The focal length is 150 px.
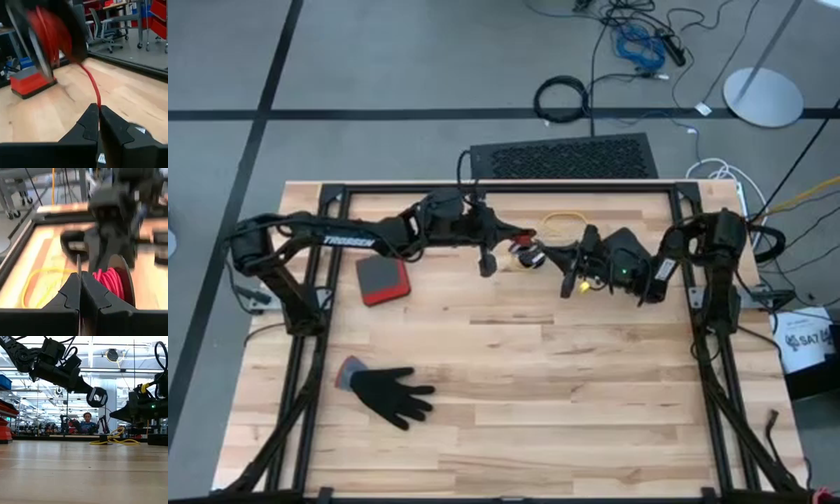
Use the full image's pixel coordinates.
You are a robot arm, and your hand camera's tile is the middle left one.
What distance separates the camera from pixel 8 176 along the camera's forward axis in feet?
6.36

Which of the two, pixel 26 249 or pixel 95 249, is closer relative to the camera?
pixel 95 249

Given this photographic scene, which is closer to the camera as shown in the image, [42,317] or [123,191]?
[42,317]

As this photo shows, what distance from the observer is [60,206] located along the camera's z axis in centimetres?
64.6

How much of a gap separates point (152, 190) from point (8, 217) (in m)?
2.53

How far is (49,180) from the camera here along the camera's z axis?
2.19 meters

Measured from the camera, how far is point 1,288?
328 millimetres

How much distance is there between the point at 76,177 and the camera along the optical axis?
1999 millimetres

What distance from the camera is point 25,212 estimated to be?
2.46 m

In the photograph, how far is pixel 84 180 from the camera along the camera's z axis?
1.98m

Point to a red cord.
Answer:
(111,282)

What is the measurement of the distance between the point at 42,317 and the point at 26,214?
261.3cm

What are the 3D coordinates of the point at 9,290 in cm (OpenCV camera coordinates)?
(-17.0, 8.8, 32.3)

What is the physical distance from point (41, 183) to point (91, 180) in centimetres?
76.0

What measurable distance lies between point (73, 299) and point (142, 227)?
45.7cm

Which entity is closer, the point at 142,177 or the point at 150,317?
the point at 150,317

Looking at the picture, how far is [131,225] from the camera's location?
0.785ft

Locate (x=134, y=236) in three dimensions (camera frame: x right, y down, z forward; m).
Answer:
(0.071, -0.022, 0.225)
